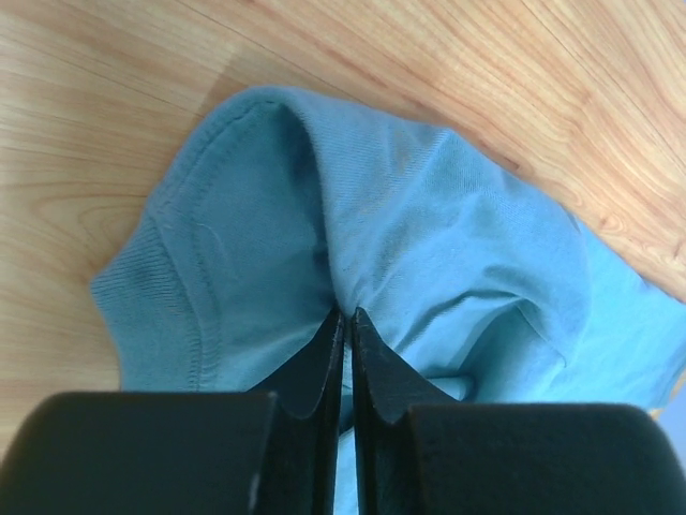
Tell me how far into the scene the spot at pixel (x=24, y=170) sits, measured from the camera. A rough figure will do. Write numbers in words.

eighty-six millimetres

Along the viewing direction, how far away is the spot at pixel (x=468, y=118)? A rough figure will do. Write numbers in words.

one hundred forty-eight millimetres

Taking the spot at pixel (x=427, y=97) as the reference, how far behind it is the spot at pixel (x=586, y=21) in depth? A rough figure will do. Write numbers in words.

twenty-five millimetres

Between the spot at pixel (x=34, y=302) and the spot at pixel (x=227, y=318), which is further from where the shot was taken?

the spot at pixel (x=227, y=318)

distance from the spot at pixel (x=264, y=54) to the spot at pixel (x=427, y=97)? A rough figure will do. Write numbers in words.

fifty-six millimetres

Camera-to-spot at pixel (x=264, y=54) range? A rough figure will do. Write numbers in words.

one hundred one millimetres

